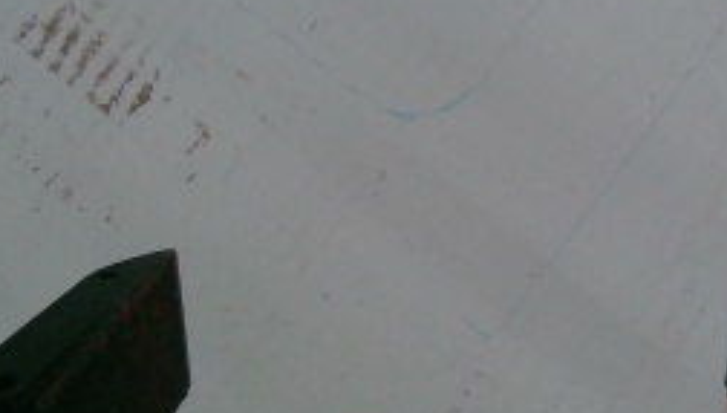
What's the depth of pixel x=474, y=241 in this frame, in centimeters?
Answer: 25.5 cm.
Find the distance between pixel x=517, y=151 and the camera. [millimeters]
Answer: 259 mm.
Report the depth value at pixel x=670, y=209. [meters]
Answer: 0.249 m.
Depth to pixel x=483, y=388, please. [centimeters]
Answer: 24.6 cm.
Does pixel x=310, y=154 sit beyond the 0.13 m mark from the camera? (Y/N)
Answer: Y.
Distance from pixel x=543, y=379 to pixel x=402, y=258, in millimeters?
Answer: 75 mm.
